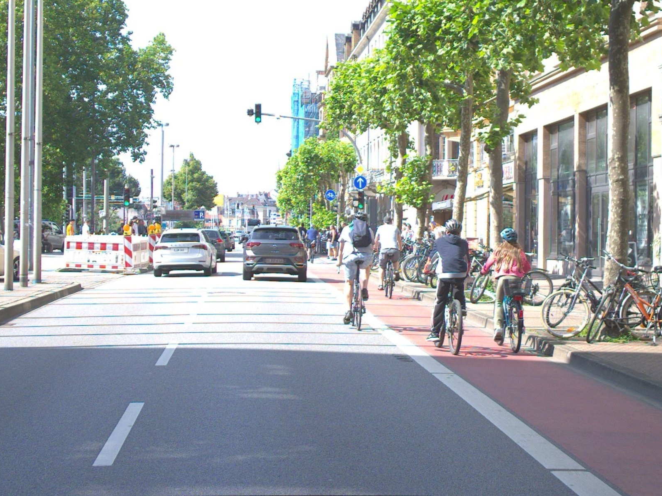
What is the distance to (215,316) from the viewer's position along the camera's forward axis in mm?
22878

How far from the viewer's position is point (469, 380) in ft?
46.5

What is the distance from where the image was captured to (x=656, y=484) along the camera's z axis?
28.6ft

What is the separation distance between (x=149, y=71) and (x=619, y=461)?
67192mm

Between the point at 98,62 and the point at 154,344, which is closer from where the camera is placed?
the point at 154,344

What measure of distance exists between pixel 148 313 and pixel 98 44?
5738cm

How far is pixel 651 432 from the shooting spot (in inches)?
430

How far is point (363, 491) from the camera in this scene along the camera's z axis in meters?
8.30

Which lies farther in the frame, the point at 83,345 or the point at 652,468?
the point at 83,345

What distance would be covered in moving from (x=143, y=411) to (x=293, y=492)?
11.5ft

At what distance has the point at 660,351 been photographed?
17117 mm

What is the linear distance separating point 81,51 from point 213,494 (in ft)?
232

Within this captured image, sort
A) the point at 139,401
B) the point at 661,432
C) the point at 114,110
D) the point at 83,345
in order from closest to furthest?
1. the point at 661,432
2. the point at 139,401
3. the point at 83,345
4. the point at 114,110

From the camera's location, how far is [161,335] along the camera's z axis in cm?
1905

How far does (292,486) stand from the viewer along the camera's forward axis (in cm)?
827

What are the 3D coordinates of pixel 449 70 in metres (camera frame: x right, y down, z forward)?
(2.44, -3.64, 29.23)

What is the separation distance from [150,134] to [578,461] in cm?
6631

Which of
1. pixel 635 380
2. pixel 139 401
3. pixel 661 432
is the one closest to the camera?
pixel 661 432

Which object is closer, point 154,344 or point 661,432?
point 661,432

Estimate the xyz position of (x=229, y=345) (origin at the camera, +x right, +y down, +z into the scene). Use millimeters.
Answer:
(-1259, 1196, 17536)

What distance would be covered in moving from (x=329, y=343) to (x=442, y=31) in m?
10.2

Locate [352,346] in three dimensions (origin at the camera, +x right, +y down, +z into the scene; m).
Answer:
(0.27, 1.23, 17.80)

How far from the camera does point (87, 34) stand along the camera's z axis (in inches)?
3071
